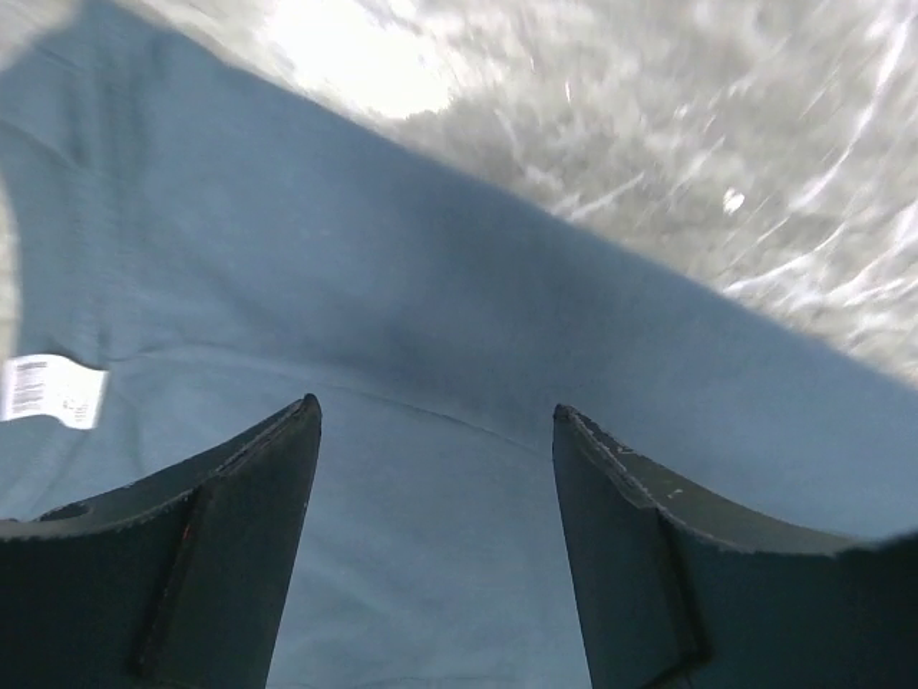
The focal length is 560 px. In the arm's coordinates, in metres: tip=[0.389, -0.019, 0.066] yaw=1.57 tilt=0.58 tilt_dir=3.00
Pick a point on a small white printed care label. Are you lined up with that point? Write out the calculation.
Small white printed care label: pixel (43, 383)
Where the gripper would land: (428, 348)
Gap right in the image ≈ -0.140 m
Gap up in the image ≈ -0.013 m
Image right, in the arm's axes = (cos(yaw), sin(yaw)) = (cos(1.57), sin(1.57)) = (0.001, 1.000)
Image up, in the arm's axes = (-sin(yaw), cos(yaw)) = (-1.000, 0.001)
Move = gap right * image right + gap up * image up = -0.140 * (0.001, 1.000) + (-0.013) * (-1.000, 0.001) = (0.013, -0.140) m
Goal = tip + move = (0.389, -0.019) + (0.013, -0.140) = (0.402, -0.159) m
Length of the move = sqrt(0.013^2 + (-0.140)^2) = 0.141 m
Lined up (within 0.02 m)? 0.141 >= 0.02, so no
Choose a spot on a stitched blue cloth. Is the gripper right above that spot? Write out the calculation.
Stitched blue cloth: pixel (237, 251)
Where the gripper would land: (428, 348)
Gap right in the image ≈ -0.064 m
Gap up in the image ≈ 0.035 m
Image right, in the arm's axes = (cos(yaw), sin(yaw)) = (cos(1.57), sin(1.57)) = (0.001, 1.000)
Image up, in the arm's axes = (-sin(yaw), cos(yaw)) = (-1.000, 0.001)
Move = gap right * image right + gap up * image up = -0.064 * (0.001, 1.000) + 0.035 * (-1.000, 0.001) = (-0.035, -0.064) m
Goal = tip + move = (0.389, -0.019) + (-0.035, -0.064) = (0.354, -0.083) m
Length of the move = sqrt((-0.035)^2 + (-0.064)^2) = 0.073 m
Lined up (within 0.02 m)? 0.073 >= 0.02, so no
